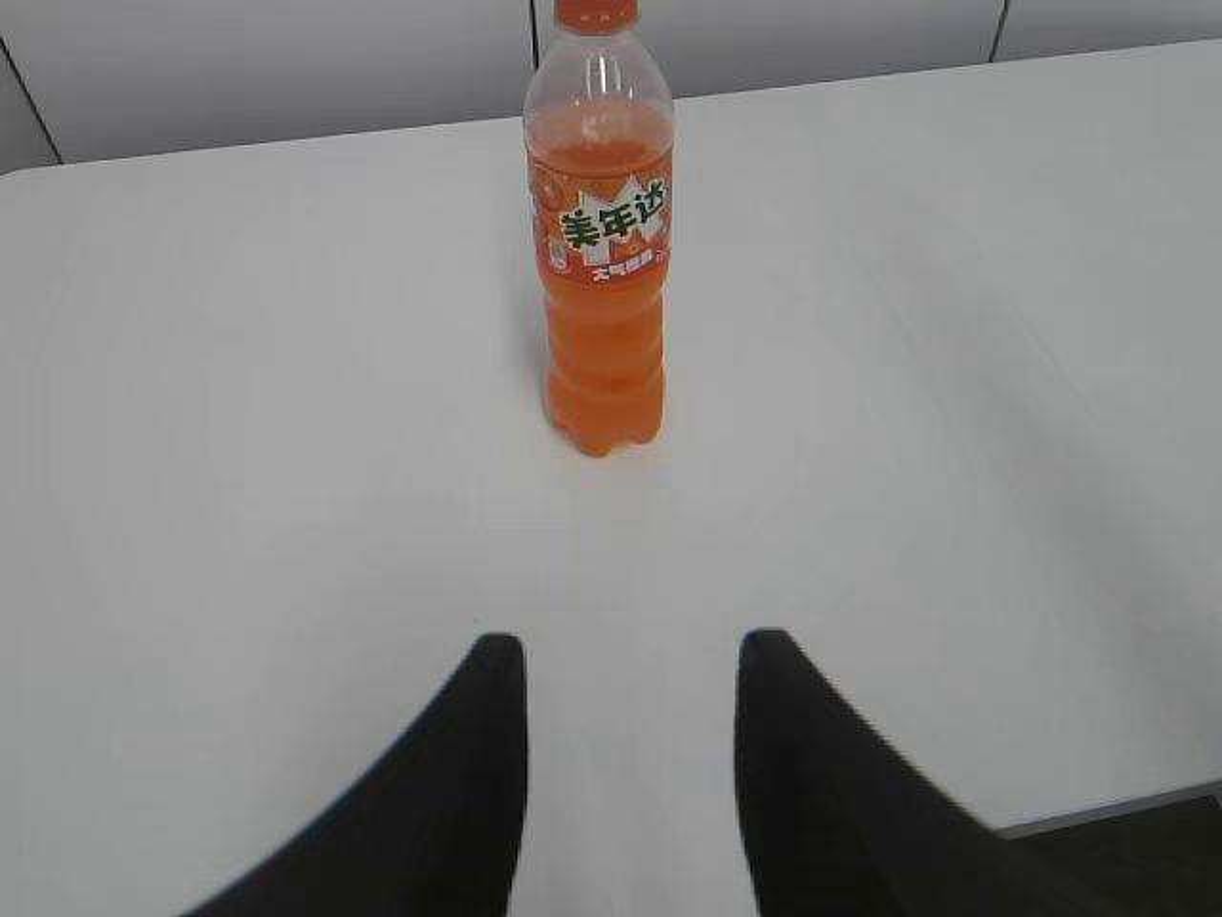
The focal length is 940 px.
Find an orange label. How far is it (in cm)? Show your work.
Pixel: (600, 224)
Edge pixels: (535, 222), (671, 217)
Size in pixels = sqrt((671 - 535)^2 + (222 - 217)^2) = 136 px
Real size ≈ 5.6 cm
Distance = focal length * real size / size in pixels = 940 * 5.6 / 136 = 38.7 cm
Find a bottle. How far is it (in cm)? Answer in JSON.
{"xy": [600, 109], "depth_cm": 35.0}
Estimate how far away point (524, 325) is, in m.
0.54
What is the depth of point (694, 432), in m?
0.48
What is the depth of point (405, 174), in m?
0.66
